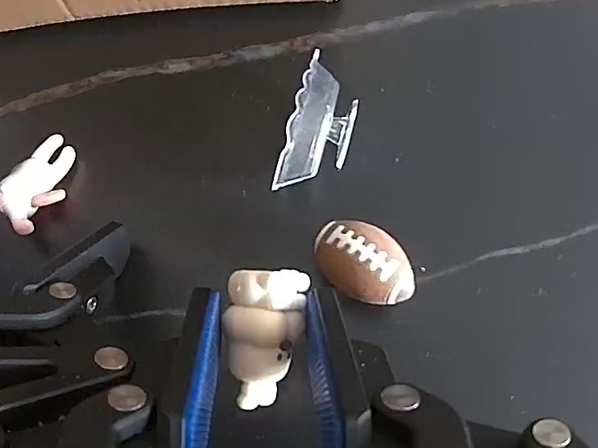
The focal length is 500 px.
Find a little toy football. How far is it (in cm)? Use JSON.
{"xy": [366, 261], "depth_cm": 12.9}
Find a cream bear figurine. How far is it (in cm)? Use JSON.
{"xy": [258, 330], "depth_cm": 11.1}
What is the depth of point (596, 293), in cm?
12.7
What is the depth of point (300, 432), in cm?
12.5
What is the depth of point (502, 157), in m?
0.158
